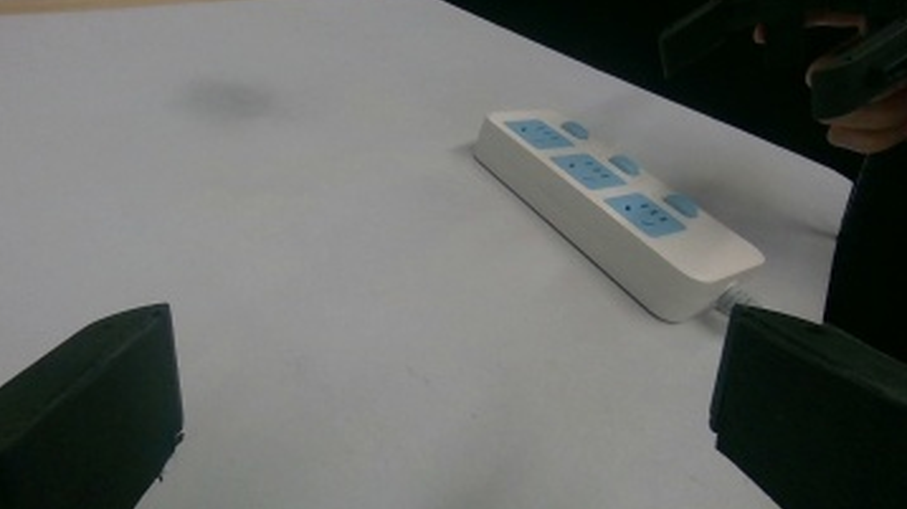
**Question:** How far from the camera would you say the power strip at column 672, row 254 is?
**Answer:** 26.2 cm from the camera.

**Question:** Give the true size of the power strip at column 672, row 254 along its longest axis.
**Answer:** 16.7 cm, roughly.

